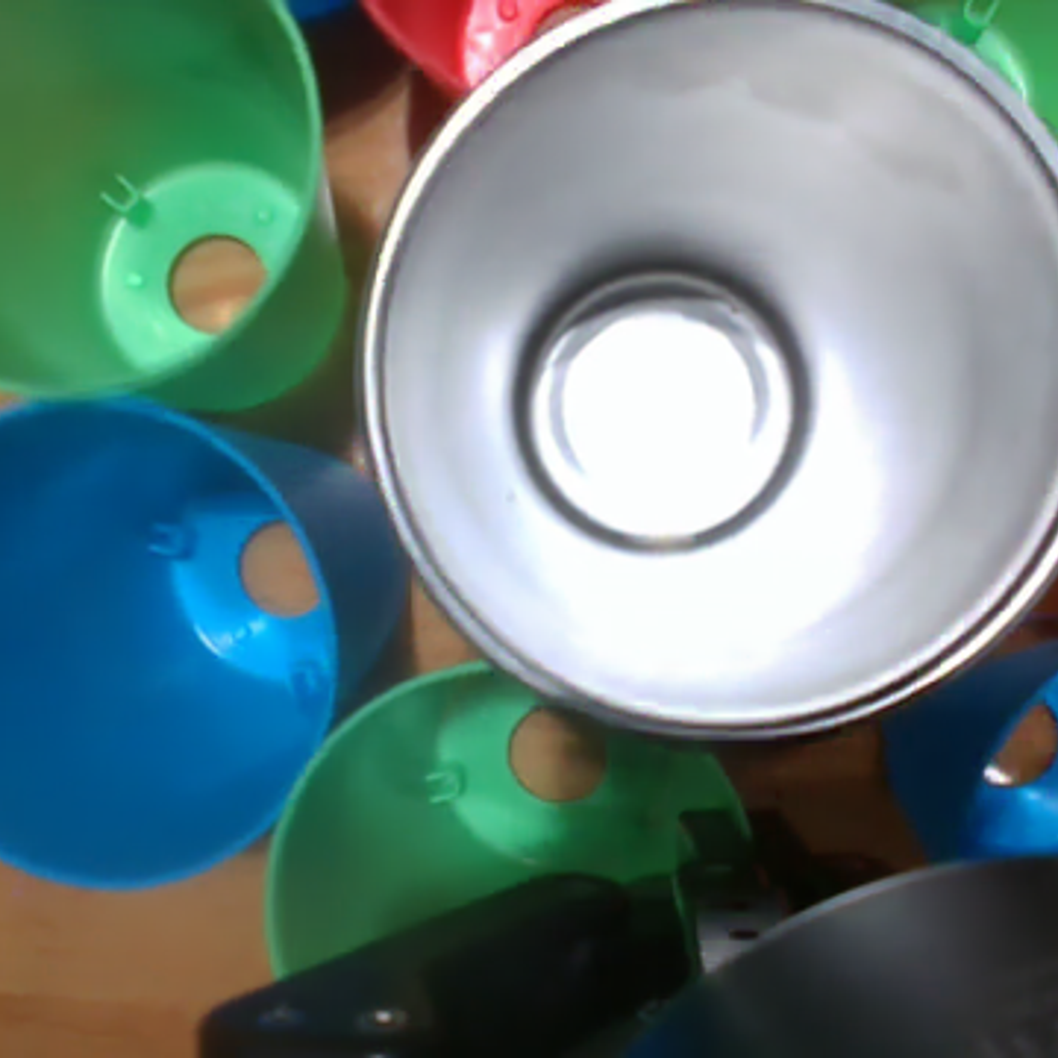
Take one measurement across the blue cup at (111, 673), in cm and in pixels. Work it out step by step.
True span ≈ 8.3 cm
Edge pixels: (53, 876), (186, 419)
Apparent span = sqrt((186 - 53)^2 + (876 - 419)^2) = 476 px
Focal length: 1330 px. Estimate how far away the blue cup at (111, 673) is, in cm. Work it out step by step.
Depth = focal length * true span / apparent span = 1330 * 8.3 / 476 = 23.2 cm
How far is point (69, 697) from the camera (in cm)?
24.1
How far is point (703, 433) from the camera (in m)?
0.290
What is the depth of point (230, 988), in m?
0.307
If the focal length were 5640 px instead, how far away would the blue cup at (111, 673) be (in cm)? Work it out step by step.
Depth = focal length * true span / apparent span = 5640 * 8.3 / 476 = 98.3 cm
